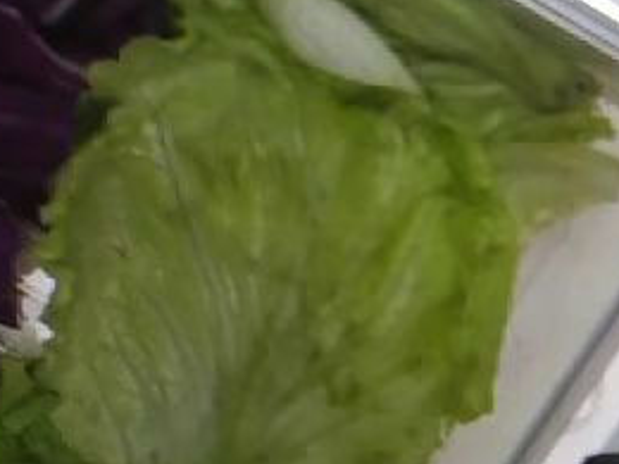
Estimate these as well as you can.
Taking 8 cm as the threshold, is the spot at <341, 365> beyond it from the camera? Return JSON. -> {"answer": true}
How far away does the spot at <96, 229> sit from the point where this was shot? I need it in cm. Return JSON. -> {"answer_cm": 18.4}
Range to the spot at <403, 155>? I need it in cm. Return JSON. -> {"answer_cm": 18.2}
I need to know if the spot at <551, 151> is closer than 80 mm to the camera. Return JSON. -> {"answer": false}
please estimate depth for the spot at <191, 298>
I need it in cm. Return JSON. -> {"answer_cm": 18.6}
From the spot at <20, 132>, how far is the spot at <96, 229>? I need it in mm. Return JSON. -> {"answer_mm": 20}
